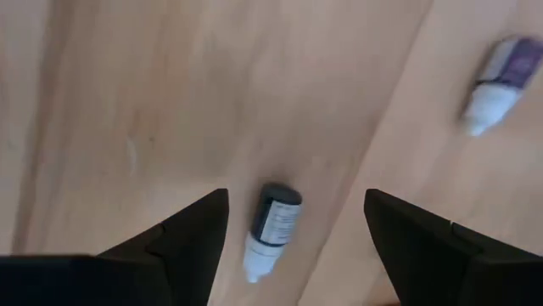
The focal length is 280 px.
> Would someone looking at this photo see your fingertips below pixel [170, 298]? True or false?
False.
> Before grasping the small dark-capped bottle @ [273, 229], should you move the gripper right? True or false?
false
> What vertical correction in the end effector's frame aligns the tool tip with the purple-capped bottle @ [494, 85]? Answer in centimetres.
The gripper should go 4.2 centimetres up.
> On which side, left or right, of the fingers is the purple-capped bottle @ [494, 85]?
Confirmed: right.
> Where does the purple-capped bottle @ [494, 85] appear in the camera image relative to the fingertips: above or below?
In the camera image, the purple-capped bottle @ [494, 85] is above the fingertips.
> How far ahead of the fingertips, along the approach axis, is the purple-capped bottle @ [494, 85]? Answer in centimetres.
About 4.1 centimetres, forward only.
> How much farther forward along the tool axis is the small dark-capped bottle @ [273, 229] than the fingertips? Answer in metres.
0.009 metres ahead.
